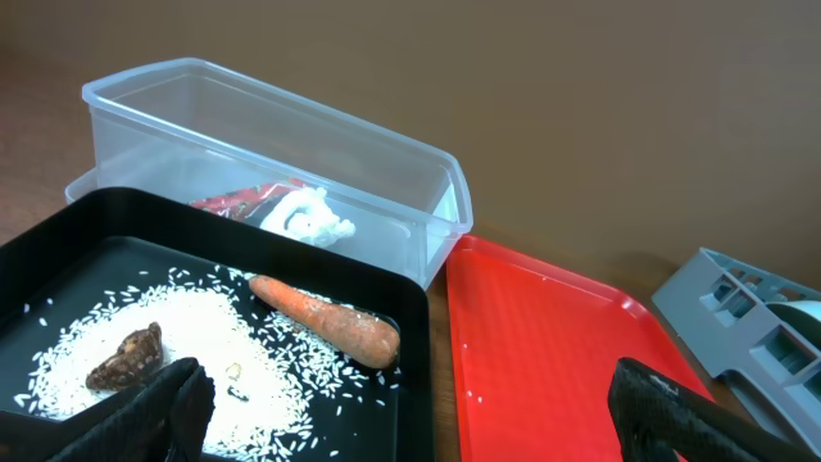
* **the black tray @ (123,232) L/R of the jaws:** Left
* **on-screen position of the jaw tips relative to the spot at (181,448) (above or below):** Above
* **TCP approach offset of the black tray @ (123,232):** 22.7 centimetres
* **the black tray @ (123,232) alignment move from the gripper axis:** Left by 23.1 centimetres, then down by 7.4 centimetres
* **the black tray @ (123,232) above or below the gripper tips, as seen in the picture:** Above
